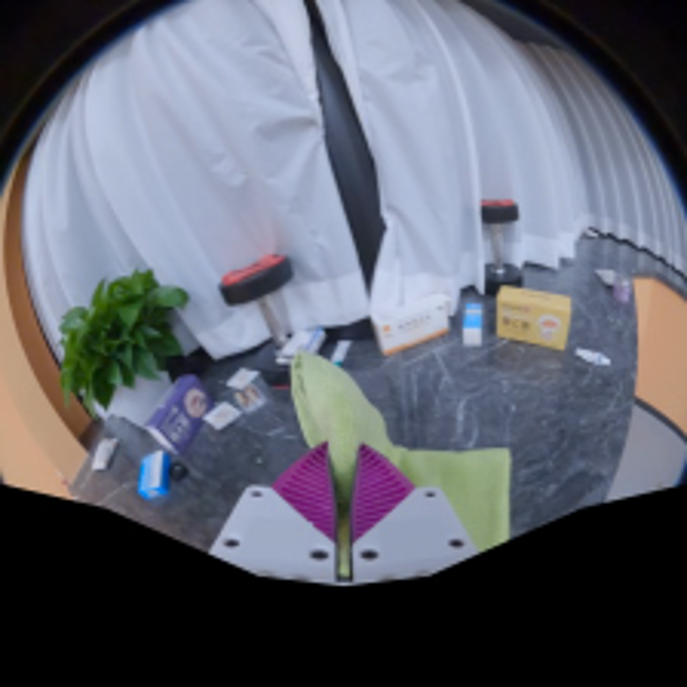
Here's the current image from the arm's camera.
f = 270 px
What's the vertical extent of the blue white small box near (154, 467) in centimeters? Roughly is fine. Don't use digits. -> three centimetres
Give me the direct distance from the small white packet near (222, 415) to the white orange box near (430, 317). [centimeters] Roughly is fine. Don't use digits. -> fifty-two centimetres
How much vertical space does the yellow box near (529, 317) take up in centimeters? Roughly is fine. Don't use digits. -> ten centimetres
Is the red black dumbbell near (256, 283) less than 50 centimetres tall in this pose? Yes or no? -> yes
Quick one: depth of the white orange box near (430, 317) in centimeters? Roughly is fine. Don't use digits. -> fifty-eight centimetres
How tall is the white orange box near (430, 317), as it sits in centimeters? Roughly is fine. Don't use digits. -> seven centimetres
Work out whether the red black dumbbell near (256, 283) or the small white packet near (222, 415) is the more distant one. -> the small white packet
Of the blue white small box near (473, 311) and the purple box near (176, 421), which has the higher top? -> the purple box
